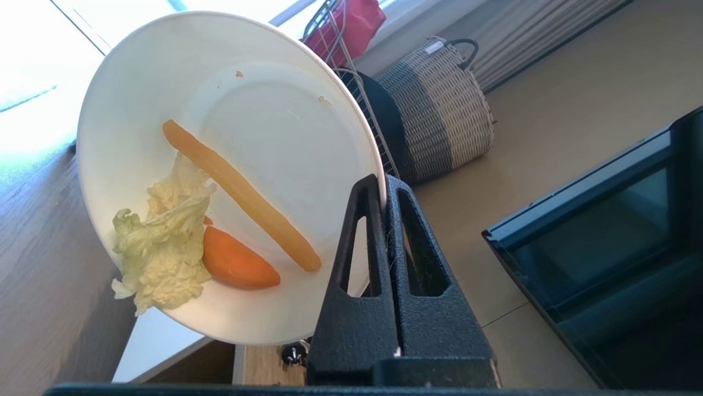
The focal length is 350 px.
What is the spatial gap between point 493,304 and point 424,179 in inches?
20.22

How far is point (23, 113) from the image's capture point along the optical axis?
0.90m

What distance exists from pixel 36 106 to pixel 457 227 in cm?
120.3

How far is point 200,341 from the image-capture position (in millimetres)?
568

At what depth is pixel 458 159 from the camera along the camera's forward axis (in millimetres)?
1165

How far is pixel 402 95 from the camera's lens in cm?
110.3

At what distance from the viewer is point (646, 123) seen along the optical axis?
911 millimetres

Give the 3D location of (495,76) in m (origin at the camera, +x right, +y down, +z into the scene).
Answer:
(0.531, -0.459, 1.295)

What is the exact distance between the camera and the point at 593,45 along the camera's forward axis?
1199mm

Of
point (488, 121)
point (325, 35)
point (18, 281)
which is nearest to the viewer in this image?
point (18, 281)

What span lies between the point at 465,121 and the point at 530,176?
0.26 metres

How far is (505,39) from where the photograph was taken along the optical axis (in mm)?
1229

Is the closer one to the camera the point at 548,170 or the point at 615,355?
the point at 615,355

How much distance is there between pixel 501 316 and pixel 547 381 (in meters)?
0.16

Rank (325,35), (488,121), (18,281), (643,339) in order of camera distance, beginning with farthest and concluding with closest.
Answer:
(488,121)
(325,35)
(18,281)
(643,339)

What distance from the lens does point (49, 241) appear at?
815 millimetres

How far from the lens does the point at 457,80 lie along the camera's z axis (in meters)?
1.12

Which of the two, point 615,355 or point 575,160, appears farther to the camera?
point 575,160

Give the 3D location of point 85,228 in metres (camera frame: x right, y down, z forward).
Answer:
(-0.698, 0.071, 0.926)

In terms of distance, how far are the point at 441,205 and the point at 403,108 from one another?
13.13 inches

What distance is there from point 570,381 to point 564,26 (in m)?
1.15

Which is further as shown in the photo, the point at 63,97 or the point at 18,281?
the point at 63,97

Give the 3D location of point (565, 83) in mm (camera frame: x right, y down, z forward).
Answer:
(713, -390, 1164)
